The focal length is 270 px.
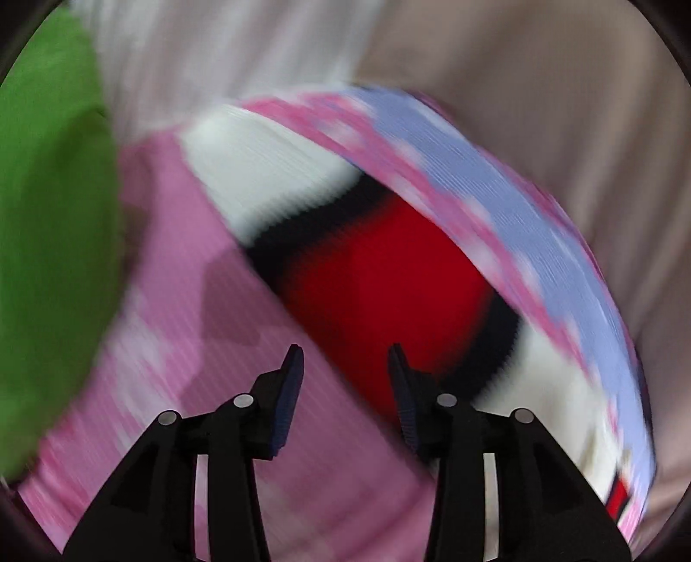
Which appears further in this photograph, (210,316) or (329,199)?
(329,199)

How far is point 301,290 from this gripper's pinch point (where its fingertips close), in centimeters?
4.9

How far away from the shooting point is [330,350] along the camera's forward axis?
15.0 cm

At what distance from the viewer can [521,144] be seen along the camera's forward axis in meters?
0.328

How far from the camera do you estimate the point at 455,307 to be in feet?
0.602

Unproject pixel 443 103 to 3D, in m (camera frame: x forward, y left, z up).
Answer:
(0.370, -0.172, 0.313)

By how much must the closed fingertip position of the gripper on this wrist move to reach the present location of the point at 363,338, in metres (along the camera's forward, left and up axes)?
(0.027, -0.011, 0.000)

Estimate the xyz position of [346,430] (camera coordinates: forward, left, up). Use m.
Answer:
(0.133, 0.000, -0.085)

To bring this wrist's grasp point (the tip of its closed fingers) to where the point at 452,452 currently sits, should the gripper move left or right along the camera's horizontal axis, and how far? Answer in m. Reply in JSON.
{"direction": "right", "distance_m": 0.027}

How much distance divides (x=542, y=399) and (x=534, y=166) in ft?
1.227

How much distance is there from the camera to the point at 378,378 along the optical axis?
0.492 ft

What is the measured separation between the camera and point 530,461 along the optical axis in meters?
0.044

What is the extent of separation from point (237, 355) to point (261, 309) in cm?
3.0

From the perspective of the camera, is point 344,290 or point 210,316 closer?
point 210,316

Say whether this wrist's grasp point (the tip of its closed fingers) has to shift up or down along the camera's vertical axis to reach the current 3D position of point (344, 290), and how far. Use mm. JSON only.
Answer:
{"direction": "up", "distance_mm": 29}

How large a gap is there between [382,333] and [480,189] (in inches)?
8.92

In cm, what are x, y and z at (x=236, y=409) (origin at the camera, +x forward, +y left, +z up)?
(6.9, 3.3, -3.9)

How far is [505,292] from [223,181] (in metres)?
0.262

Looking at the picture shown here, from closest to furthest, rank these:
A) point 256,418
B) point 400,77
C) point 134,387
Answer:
point 256,418
point 134,387
point 400,77

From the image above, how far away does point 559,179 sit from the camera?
1.045ft

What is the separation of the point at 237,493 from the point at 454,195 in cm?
28.8

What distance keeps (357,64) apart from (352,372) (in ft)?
1.285

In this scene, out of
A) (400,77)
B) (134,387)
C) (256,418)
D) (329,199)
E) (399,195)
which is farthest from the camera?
(400,77)

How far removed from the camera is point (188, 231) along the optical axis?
158 millimetres

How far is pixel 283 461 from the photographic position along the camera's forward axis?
11.7 centimetres

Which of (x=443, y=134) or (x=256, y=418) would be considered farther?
(x=443, y=134)

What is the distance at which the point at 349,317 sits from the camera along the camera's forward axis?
16.0 cm
